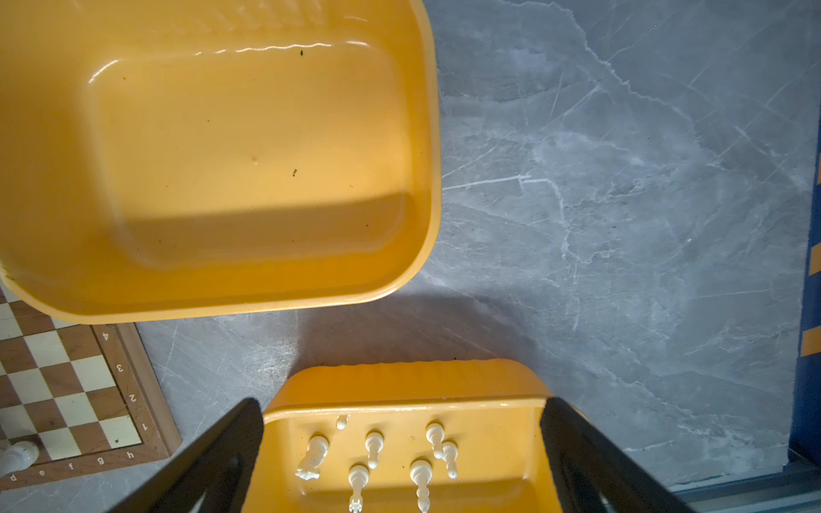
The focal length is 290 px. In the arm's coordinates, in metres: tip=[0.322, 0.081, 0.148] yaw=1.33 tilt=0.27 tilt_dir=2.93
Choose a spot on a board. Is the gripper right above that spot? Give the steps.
Board: pixel (81, 396)
Spot straight below the gripper: (399, 282)
Offset right in the image ~ -0.250 m
Offset up in the image ~ -0.082 m
Image right, in the arm's axes = (cos(yaw), sin(yaw)) = (cos(1.33), sin(1.33)) = (0.238, 0.971)
Image up, in the arm's axes = (-sin(yaw), cos(yaw)) = (-0.971, 0.238)
Move = offset right * image right + offset up * image up = -0.250 * (0.238, 0.971) + (-0.082) * (-0.971, 0.238) = (0.020, -0.262) m
New position = tip + move = (0.322, 0.081) + (0.020, -0.262) = (0.342, -0.181) m
Distance to move = sqrt(0.020**2 + (-0.262)**2) = 0.263 m
Lined up (within 0.02 m)? 0.263 >= 0.02, so no
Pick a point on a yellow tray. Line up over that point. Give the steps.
Yellow tray: pixel (220, 168)
Spot straight below the gripper: (399, 282)
Offset right in the image ~ -0.127 m
Offset up in the image ~ 0.081 m
Image right, in the arm's axes = (cos(yaw), sin(yaw)) = (cos(1.33), sin(1.33)) = (0.238, 0.971)
Image up, in the arm's axes = (-sin(yaw), cos(yaw)) = (-0.971, 0.238)
Move = offset right * image right + offset up * image up = -0.127 * (0.238, 0.971) + 0.081 * (-0.971, 0.238) = (-0.109, -0.104) m
New position = tip + move = (0.322, 0.081) + (-0.109, -0.104) = (0.213, -0.023) m
Distance to move = sqrt((-0.109)**2 + (-0.104)**2) = 0.151 m
Lined up to begin with (within 0.02 m)? 0.151 >= 0.02, so no
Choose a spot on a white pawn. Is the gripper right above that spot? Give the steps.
White pawn: pixel (374, 442)
Spot straight below the gripper: (399, 282)
Offset right in the image ~ -0.021 m
Offset up in the image ~ -0.131 m
Image right, in the arm's axes = (cos(yaw), sin(yaw)) = (cos(1.33), sin(1.33)) = (0.238, 0.971)
Image up, in the arm's axes = (-sin(yaw), cos(yaw)) = (-0.971, 0.238)
Move = offset right * image right + offset up * image up = -0.021 * (0.238, 0.971) + (-0.131) * (-0.971, 0.238) = (0.122, -0.052) m
New position = tip + move = (0.322, 0.081) + (0.122, -0.052) = (0.444, 0.029) m
Distance to move = sqrt(0.122**2 + (-0.052)**2) = 0.133 m
Lined up (within 0.02 m)? 0.133 >= 0.02, so no
